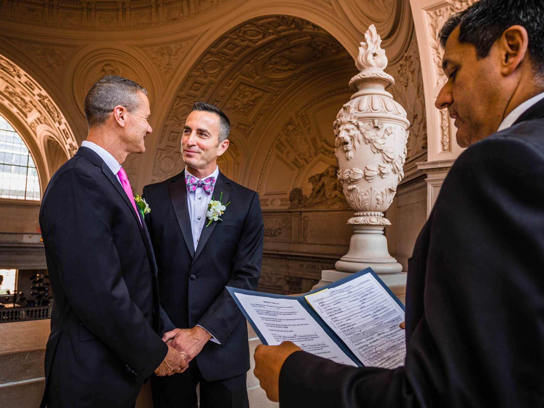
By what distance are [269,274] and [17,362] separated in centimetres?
1244

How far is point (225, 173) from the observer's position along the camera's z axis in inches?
603

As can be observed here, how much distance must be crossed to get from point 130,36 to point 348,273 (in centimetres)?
1208

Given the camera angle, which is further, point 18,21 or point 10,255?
point 10,255

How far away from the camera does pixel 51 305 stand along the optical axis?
1675 cm

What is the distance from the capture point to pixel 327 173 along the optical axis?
43.4ft

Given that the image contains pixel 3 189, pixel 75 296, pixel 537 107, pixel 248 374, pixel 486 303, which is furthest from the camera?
pixel 3 189

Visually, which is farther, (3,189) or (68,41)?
(3,189)

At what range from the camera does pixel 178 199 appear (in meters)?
2.13

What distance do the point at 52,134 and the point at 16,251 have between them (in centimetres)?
552

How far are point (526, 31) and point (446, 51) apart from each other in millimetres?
182

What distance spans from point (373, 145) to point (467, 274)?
2639mm

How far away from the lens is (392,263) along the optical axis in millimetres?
3404

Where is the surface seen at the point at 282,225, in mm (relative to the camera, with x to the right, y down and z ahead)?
(377, 789, 14331)

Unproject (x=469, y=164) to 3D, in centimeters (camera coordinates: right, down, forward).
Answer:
(33, -7, 67)

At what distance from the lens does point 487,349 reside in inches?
23.5

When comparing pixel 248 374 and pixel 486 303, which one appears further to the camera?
pixel 248 374

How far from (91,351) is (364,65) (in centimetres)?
298

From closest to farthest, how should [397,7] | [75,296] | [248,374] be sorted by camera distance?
1. [75,296]
2. [248,374]
3. [397,7]

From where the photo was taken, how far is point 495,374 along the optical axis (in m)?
0.59

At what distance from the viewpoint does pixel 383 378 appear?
704 mm

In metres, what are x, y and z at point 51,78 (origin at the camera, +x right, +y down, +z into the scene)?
(-7.09, -4.04, 12.76)

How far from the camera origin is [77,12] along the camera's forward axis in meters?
12.5
